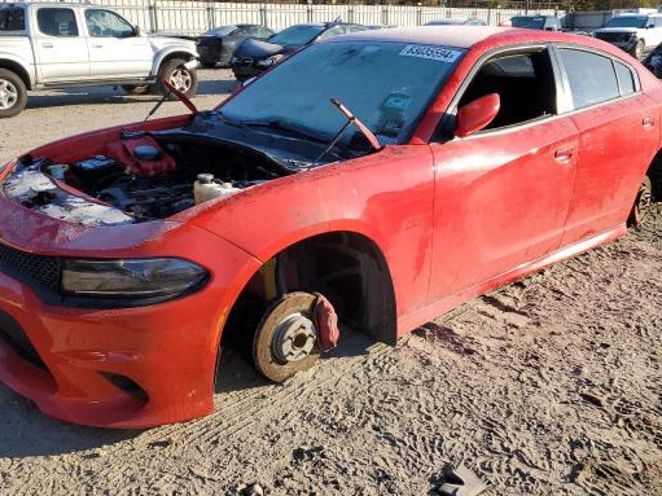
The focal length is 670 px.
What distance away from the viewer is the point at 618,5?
54328 millimetres

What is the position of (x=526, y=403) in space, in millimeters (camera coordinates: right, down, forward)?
(888, 705, 3052)

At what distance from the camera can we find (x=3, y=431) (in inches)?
111

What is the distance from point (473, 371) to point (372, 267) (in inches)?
29.3

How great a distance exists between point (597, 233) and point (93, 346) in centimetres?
332

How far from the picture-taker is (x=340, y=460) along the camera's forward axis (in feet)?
8.77

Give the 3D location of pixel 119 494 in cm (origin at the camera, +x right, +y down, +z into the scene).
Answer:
(-77, 90, 249)

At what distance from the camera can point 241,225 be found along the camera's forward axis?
2.62 metres

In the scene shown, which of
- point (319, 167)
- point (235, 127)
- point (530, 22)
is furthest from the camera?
point (530, 22)

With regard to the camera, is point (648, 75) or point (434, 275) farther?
point (648, 75)

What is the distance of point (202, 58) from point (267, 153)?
57.3 ft

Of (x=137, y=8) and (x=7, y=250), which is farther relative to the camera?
(x=137, y=8)

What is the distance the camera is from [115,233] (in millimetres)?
2549

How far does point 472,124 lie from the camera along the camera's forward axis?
3208mm

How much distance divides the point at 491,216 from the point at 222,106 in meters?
1.90

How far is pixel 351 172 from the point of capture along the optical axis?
297 cm

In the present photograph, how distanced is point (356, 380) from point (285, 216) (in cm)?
96

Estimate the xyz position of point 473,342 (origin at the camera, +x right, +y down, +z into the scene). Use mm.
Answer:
(762, 505, 3587)

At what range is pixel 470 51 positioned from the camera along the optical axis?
3574 millimetres

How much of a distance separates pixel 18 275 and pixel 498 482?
6.60 ft

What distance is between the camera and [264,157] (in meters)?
3.23

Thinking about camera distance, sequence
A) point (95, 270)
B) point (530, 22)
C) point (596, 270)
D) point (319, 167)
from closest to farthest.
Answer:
point (95, 270), point (319, 167), point (596, 270), point (530, 22)
